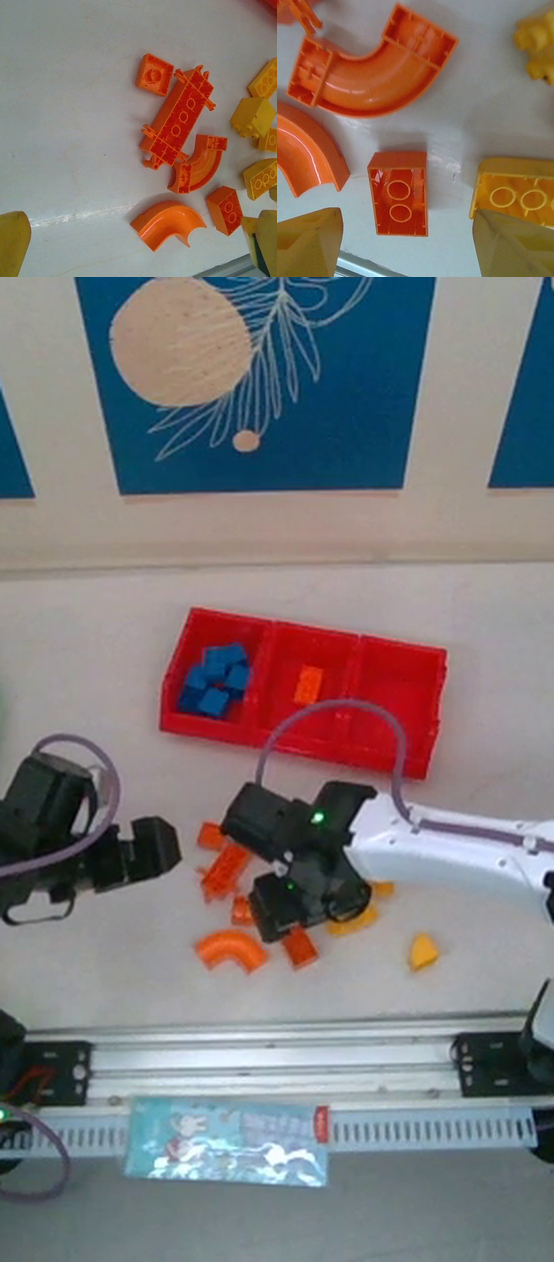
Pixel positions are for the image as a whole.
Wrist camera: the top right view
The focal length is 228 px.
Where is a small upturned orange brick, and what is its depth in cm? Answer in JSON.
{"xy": [397, 194], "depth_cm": 12.9}
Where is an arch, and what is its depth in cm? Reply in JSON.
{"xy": [284, 144], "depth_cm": 13.4}
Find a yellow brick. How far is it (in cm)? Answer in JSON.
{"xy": [534, 194], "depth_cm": 12.0}
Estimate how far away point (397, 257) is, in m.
0.176
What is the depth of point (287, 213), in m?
0.171
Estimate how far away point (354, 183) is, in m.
0.154
